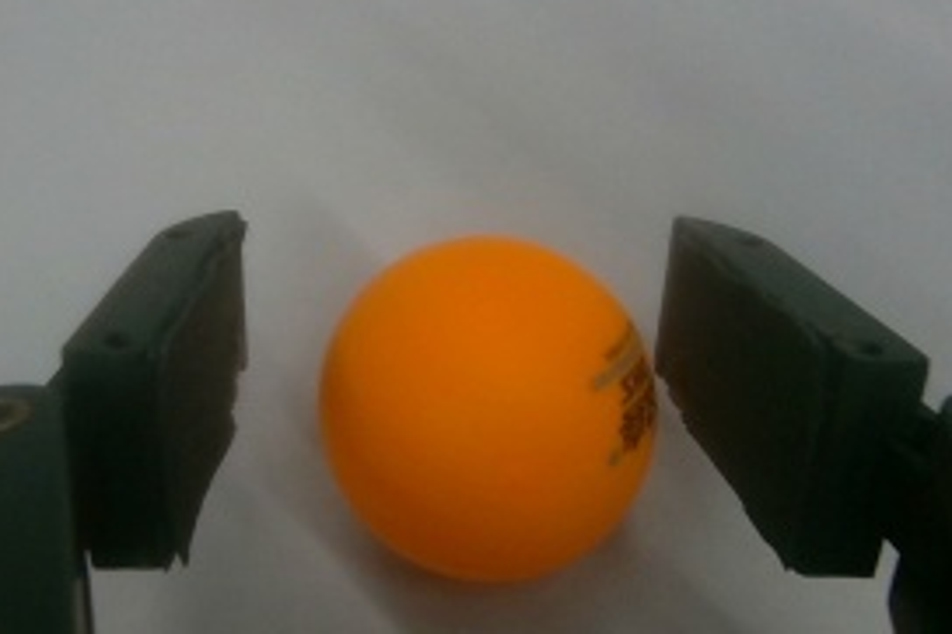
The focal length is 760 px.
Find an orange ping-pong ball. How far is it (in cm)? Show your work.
Position in the image: (491, 408)
Edges: (486, 236), (486, 583)
Apparent size = 583 - 236 = 347 px
Real size: about 4.0 cm
Depth = focal length * real size / apparent size = 760 * 4.0 / 347 = 8.8 cm
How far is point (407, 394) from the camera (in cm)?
8.5
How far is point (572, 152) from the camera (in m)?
0.13
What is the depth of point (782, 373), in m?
0.07
